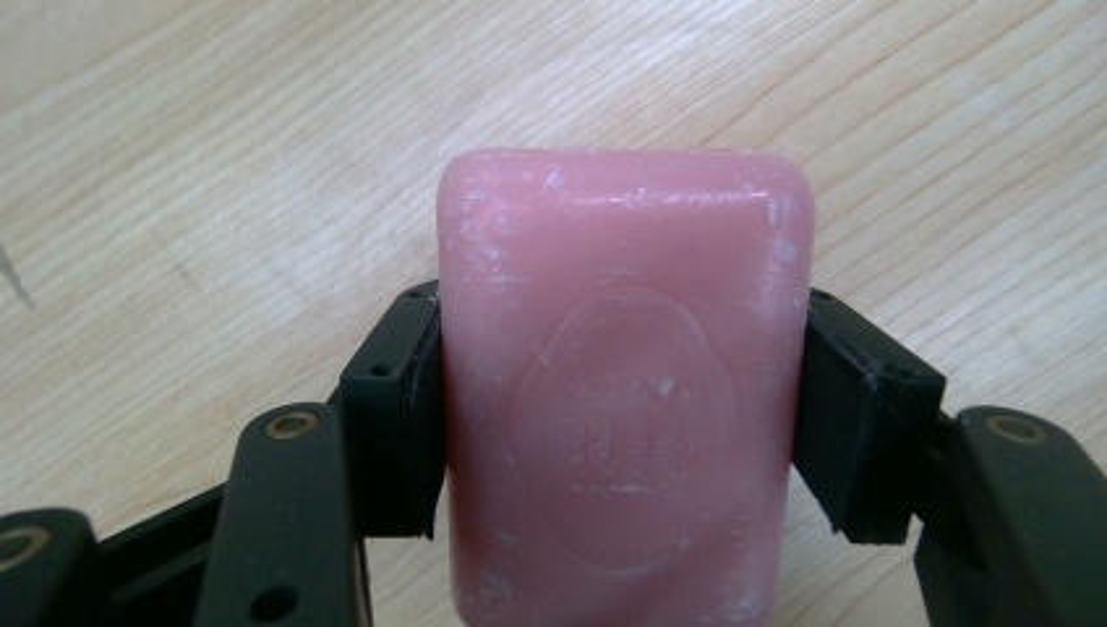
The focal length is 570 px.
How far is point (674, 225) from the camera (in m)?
0.076
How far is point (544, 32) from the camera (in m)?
0.123
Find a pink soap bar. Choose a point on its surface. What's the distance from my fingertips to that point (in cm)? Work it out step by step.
Where the fingertips would meet: pixel (605, 346), depth: about 11.2 cm
Pink soap bar: pixel (625, 257), depth: about 7.7 cm
Ahead = object depth - fingertip depth = 7.7 - 11.2 = -3.5 cm
Right of the fingertips: about -0.1 cm
Down from the fingertips: about -1.4 cm
Total distance = sqrt(ahead^2 + right^2 + down^2) = sqrt((-3.5)^2 + (-0.1)^2 + (-1.4)^2) = 3.8 cm
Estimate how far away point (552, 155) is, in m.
0.079
